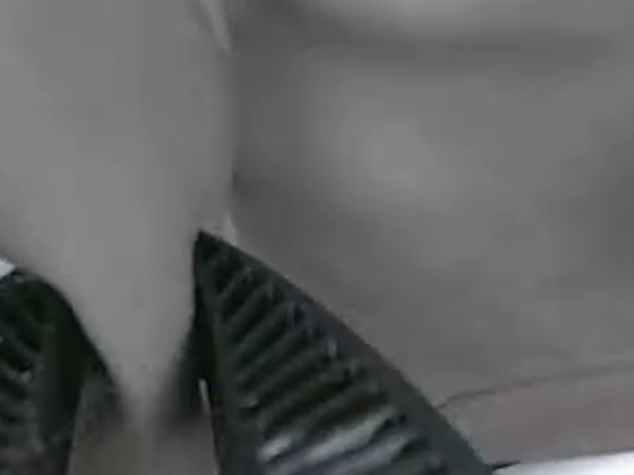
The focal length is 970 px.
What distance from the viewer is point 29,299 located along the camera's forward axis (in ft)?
0.368

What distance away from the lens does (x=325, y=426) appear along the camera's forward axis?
0.316ft

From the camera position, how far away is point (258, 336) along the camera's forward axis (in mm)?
109

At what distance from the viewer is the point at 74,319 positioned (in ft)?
0.383

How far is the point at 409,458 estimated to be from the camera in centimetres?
9.3

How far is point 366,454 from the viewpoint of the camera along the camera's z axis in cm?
9.3
